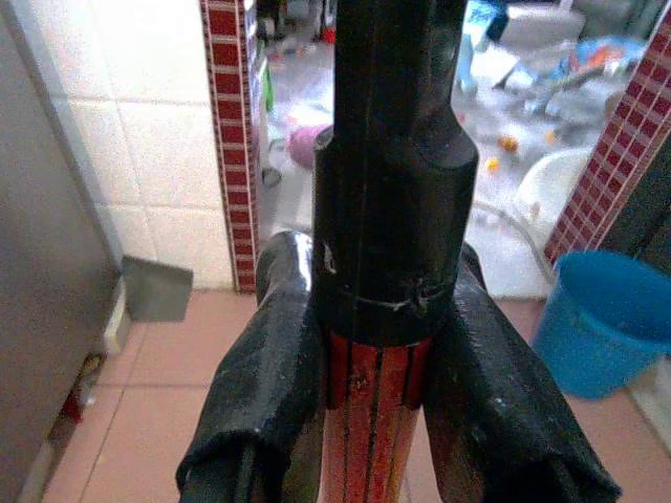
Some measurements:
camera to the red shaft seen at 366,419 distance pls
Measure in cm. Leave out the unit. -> 8.0
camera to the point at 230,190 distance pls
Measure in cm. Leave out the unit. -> 86.9
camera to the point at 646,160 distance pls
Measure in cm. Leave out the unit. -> 88.6
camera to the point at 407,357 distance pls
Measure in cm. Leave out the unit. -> 6.9
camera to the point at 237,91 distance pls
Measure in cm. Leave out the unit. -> 75.1
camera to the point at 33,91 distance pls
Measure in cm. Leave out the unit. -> 67.7
